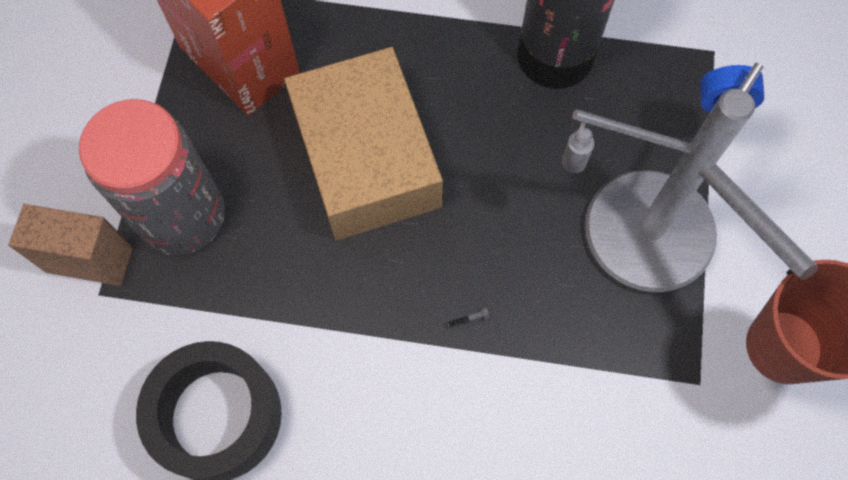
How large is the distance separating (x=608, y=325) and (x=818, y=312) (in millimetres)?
177

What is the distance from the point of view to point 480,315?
0.757 meters

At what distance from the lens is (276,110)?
2.742 ft

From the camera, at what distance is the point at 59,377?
748 mm

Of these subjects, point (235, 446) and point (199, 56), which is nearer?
point (235, 446)

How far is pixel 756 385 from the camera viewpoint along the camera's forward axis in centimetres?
74.3

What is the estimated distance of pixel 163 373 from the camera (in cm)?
70.0

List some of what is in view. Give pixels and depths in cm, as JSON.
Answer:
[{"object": "cup", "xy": [804, 328], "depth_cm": 66.3}]

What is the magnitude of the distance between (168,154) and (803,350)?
508 mm

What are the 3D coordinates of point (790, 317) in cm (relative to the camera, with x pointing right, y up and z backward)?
(28.5, -6.0, -66.6)

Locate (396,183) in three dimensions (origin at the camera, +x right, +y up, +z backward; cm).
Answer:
(-2.4, 4.9, -74.0)

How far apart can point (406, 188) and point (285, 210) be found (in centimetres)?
13.1

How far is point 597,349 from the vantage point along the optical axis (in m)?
0.753

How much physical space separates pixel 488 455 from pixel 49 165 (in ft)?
1.616

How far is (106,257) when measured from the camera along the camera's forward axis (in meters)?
0.735

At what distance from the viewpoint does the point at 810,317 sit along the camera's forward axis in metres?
0.657

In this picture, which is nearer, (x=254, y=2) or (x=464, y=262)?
(x=254, y=2)

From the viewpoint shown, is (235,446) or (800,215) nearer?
(235,446)
